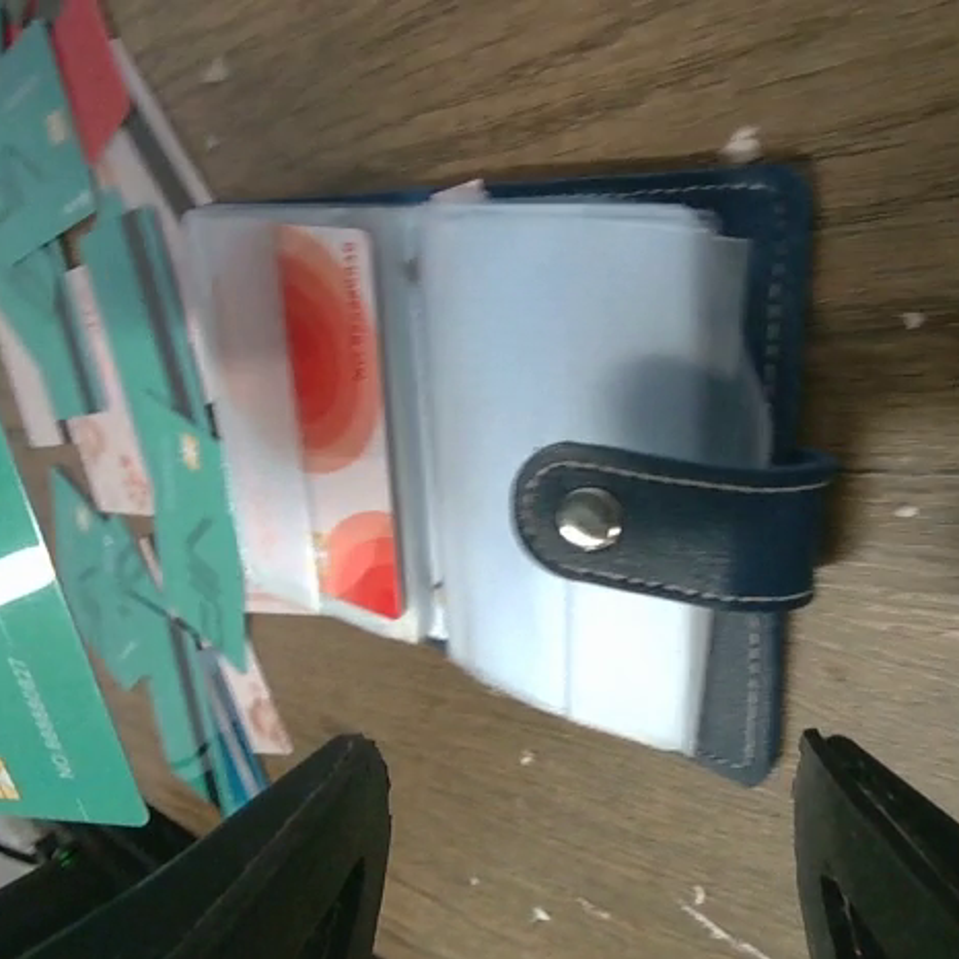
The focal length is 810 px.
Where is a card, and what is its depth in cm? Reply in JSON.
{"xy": [324, 262], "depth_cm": 15.9}
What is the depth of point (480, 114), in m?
0.145
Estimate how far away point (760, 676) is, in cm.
13.5
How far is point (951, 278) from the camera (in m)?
0.104
